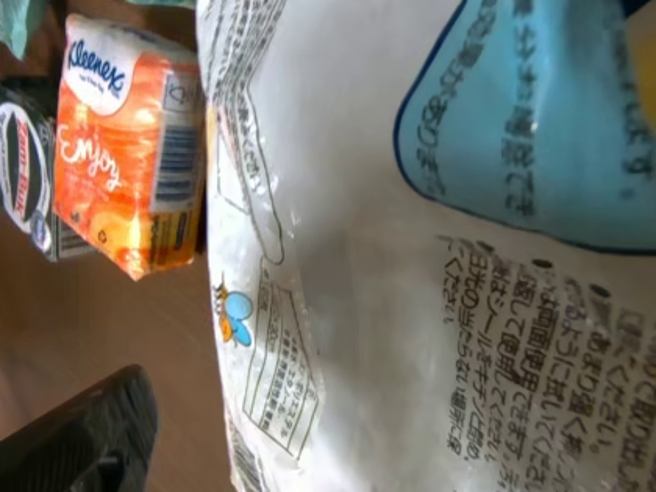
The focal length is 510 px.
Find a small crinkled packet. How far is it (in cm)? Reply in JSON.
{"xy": [128, 163], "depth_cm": 15.6}
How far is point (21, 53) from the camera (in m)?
0.211
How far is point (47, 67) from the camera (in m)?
0.239
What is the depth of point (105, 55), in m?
0.151
